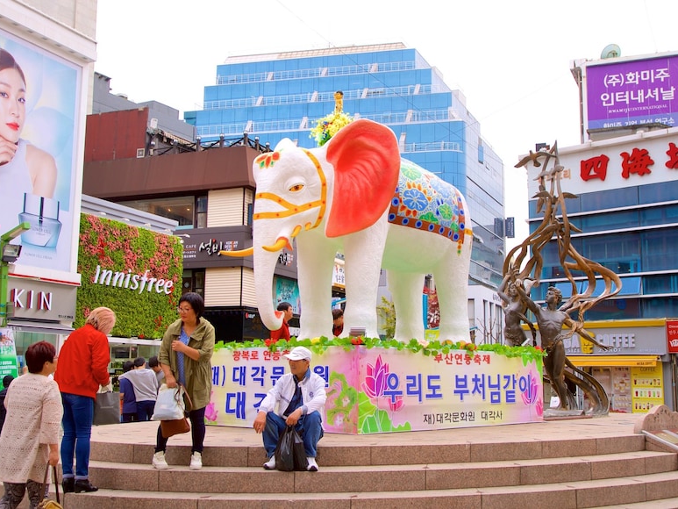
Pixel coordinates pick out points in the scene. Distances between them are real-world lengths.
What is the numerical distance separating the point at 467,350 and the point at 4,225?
14.2 metres

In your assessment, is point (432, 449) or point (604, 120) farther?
point (604, 120)

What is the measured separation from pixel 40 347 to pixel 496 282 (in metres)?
64.7

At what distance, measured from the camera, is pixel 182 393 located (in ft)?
21.1

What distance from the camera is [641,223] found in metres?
29.0

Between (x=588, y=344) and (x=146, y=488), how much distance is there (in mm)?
25469

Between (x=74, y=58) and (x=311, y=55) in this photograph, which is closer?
(x=74, y=58)

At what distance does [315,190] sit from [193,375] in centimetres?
291

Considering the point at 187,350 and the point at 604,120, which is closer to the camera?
the point at 187,350

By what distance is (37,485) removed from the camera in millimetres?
5559

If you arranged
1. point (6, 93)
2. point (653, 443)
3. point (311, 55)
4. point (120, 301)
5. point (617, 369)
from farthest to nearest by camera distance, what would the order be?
point (311, 55) → point (617, 369) → point (120, 301) → point (6, 93) → point (653, 443)

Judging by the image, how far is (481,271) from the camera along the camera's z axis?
61.4 m

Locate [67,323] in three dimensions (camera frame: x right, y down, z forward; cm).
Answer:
(-770, 195, 2179)

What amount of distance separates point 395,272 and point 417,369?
2.08 meters

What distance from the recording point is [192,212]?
1201 inches

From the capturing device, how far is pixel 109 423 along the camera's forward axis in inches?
468

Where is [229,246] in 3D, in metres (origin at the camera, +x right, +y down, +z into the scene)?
(-4.14, -0.31, 28.98)

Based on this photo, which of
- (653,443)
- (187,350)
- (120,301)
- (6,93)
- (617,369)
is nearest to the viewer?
(187,350)

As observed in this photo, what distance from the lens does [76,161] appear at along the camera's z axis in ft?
71.0

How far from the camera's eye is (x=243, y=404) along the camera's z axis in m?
8.79

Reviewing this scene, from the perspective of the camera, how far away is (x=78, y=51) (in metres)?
21.7

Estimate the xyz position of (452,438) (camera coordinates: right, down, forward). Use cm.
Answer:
(116, 188, 785)

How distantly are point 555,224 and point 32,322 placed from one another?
47.4ft
